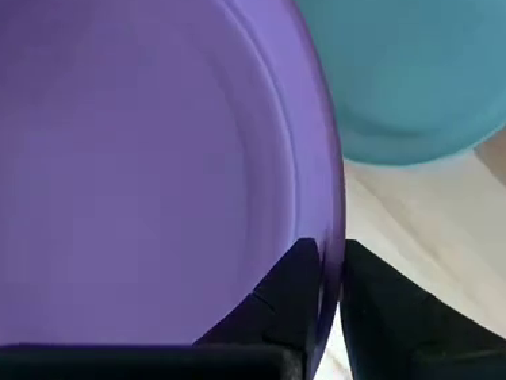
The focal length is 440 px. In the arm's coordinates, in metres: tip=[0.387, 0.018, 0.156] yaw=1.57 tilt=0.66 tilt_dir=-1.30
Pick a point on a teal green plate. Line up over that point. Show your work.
Teal green plate: at (439, 12)
Spot straight below the gripper: (498, 98)
Gap right in the image: about -0.037 m
Gap up in the image: about 0.036 m
Image right, in the arm's axes = (cos(yaw), sin(yaw)) = (cos(1.57), sin(1.57)) = (0.001, 1.000)
Image up, in the arm's axes = (-sin(yaw), cos(yaw)) = (-1.000, 0.001)
Move = gap right * image right + gap up * image up = -0.037 * (0.001, 1.000) + 0.036 * (-1.000, 0.001) = (-0.036, -0.037) m
Target = tip + move = (0.387, 0.018) + (-0.036, -0.037) = (0.351, -0.019) m
Length of the move = sqrt((-0.036)^2 + (-0.037)^2) = 0.052 m
Lined up before moving (within 0.02 m)? 0.052 >= 0.02, so no
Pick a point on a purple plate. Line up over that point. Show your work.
Purple plate: at (98, 160)
Spot straight below the gripper: (498, 98)
Gap right in the image: about -0.088 m
Gap up in the image: about 0.005 m, after correcting for the viewing angle (in raw pixels, the point is below the landing spot)
Image right, in the arm's axes = (cos(yaw), sin(yaw)) = (cos(1.57), sin(1.57)) = (0.001, 1.000)
Image up, in the arm's axes = (-sin(yaw), cos(yaw)) = (-1.000, 0.001)
Move = gap right * image right + gap up * image up = -0.088 * (0.001, 1.000) + 0.005 * (-1.000, 0.001) = (-0.005, -0.088) m
Target = tip + move = (0.387, 0.018) + (-0.005, -0.088) = (0.382, -0.070) m
Length of the move = sqrt((-0.005)^2 + (-0.088)^2) = 0.088 m
Lined up before moving (within 0.02 m)? 0.088 >= 0.02, so no
